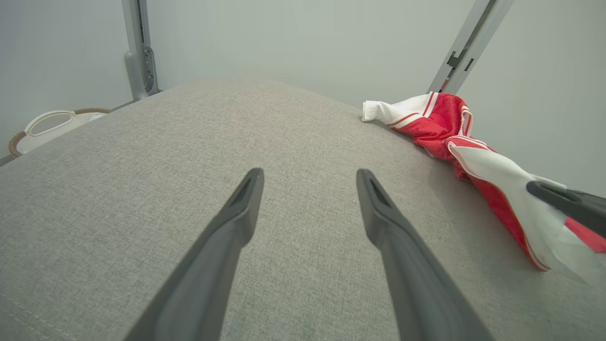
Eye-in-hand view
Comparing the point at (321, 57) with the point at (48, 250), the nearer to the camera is the point at (48, 250).
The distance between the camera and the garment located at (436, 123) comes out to 36.7 centimetres.
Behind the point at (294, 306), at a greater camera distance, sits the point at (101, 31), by 46.2 centimetres.
